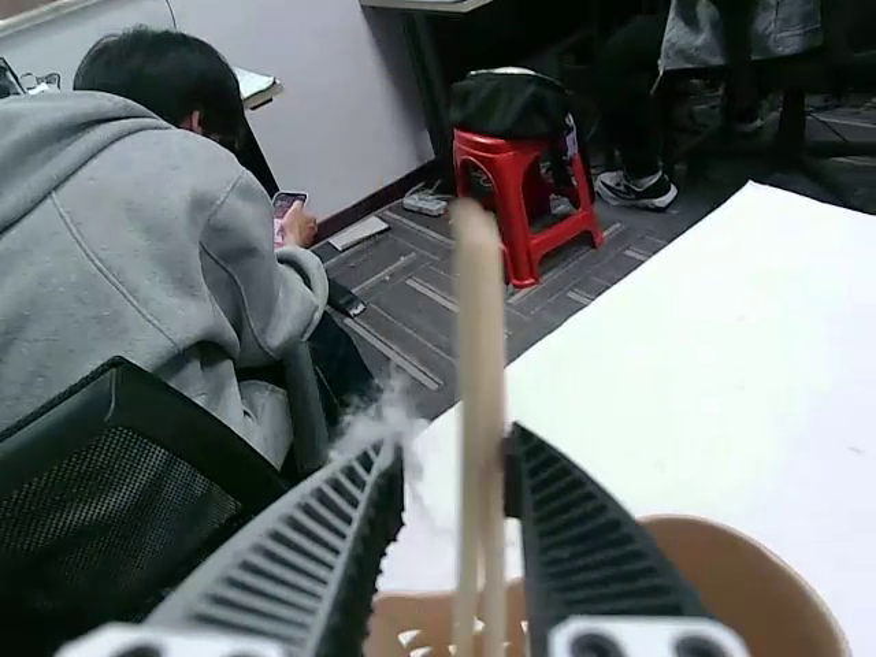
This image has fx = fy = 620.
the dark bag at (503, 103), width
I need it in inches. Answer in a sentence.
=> Side to side, the width of the dark bag at (503, 103) is about 7.7 inches.
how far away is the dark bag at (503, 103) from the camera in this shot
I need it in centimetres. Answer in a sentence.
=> The dark bag at (503, 103) lies at roughly 164.3 centimetres from the camera.
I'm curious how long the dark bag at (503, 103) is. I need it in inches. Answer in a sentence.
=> In real life, the dark bag at (503, 103) is about 13.3 inches long.
